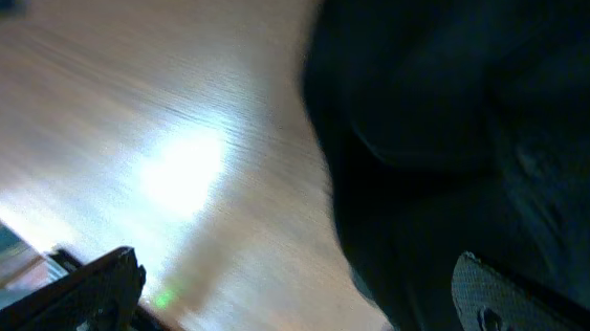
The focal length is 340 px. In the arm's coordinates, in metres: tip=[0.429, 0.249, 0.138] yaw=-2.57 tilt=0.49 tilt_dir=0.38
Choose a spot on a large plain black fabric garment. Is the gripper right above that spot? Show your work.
Large plain black fabric garment: pixel (468, 80)
Where the gripper would land: (403, 131)
Gap right in the image ~ 0.032 m
Gap up in the image ~ 0.034 m
Image right, in the arm's axes = (cos(yaw), sin(yaw)) = (cos(-2.57), sin(-2.57)) = (-0.841, -0.541)
Image up, in the arm's axes = (-sin(yaw), cos(yaw)) = (0.541, -0.841)
Move = gap right * image right + gap up * image up = 0.032 * (-0.841, -0.541) + 0.034 * (0.541, -0.841) = (-0.009, -0.046) m
Goal = tip + move = (0.429, 0.249) + (-0.009, -0.046) = (0.420, 0.203) m
Distance to move = sqrt((-0.009)**2 + (-0.046)**2) = 0.047 m
Lined up (within 0.02 m)? 0.047 >= 0.02, so no
